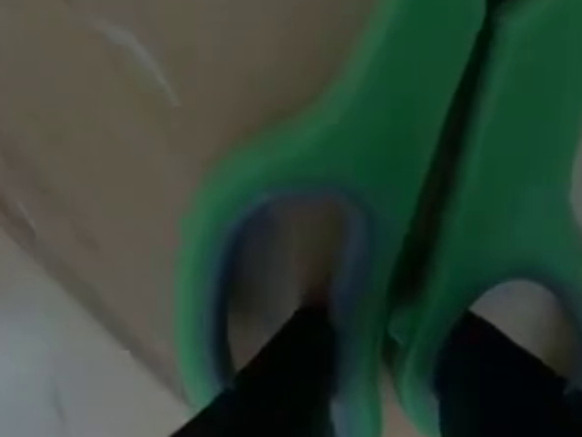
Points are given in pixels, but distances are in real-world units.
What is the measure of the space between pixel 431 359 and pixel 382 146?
0.03 metres

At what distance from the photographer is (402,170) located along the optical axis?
0.303ft

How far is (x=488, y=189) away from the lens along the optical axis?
0.09 metres

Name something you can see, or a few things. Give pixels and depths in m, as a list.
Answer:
- green-handled scissors [431,209]: 0.098 m

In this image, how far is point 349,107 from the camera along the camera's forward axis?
8.5 cm

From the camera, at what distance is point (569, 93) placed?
0.09 meters

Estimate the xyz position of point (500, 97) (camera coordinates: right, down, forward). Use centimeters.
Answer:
(2.8, -1.6, 8.4)

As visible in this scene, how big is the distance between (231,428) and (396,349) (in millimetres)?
54

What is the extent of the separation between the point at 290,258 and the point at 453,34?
44 mm

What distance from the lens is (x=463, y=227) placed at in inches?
3.75

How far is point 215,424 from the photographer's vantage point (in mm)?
66

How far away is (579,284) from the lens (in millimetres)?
103

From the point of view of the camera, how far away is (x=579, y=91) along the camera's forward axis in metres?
0.09

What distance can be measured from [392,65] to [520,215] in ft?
0.11

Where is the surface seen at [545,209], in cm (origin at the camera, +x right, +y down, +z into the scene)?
(3.9, -0.1, 9.6)
